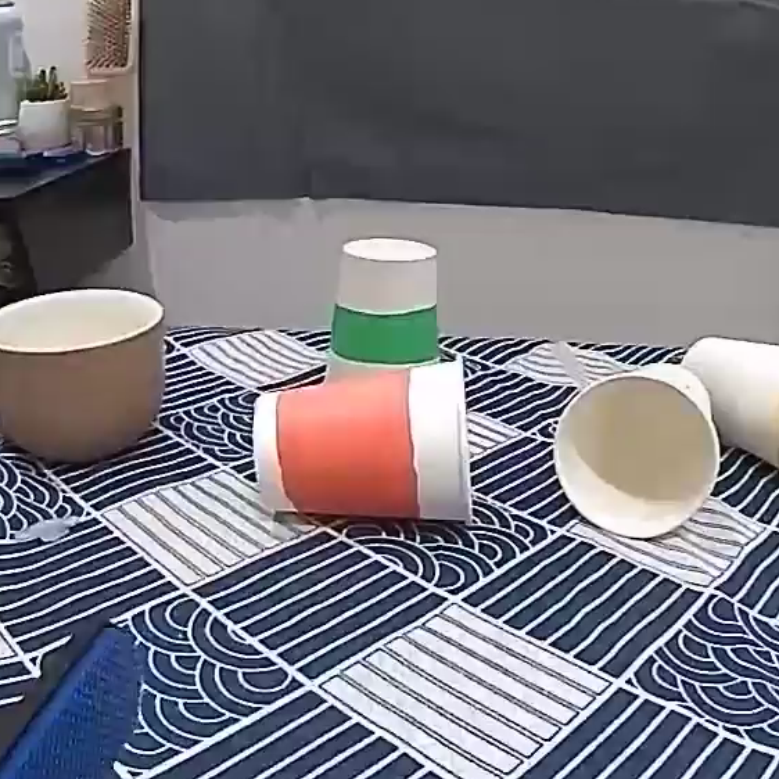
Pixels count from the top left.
### If the robot pushed the orange-banded cup at pixel (369, 442) sideways toward the beige mug at pixel (76, 362), would it push to the left or right, as seen by the camera?
left

### Which way should the beige mug at pixel (76, 362) be pushed to move it toward the nearest side edge of the photo, left or right?
left

